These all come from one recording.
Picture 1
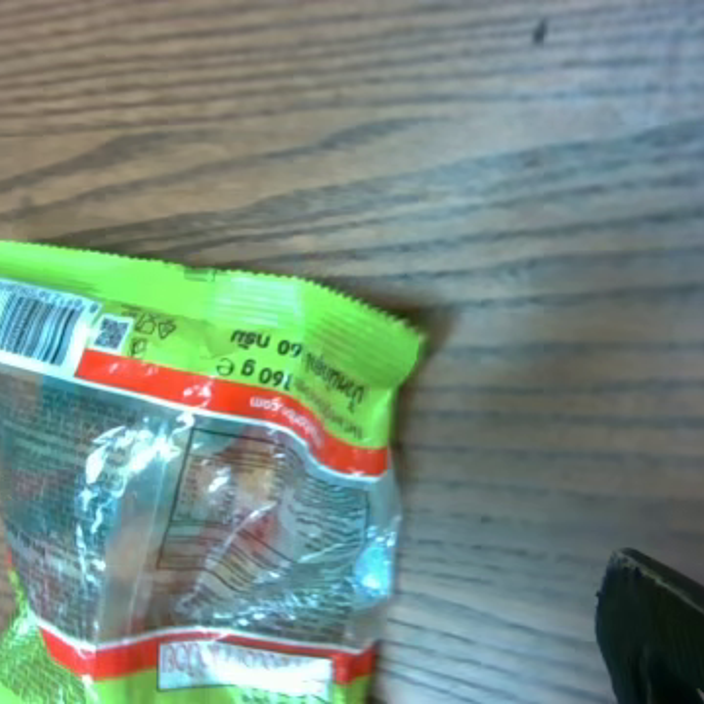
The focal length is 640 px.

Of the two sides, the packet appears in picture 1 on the left.
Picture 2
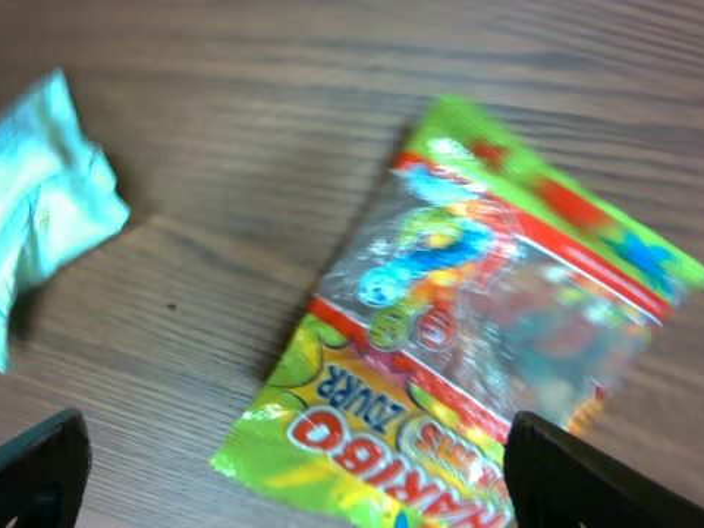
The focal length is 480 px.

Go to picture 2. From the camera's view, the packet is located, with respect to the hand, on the left.
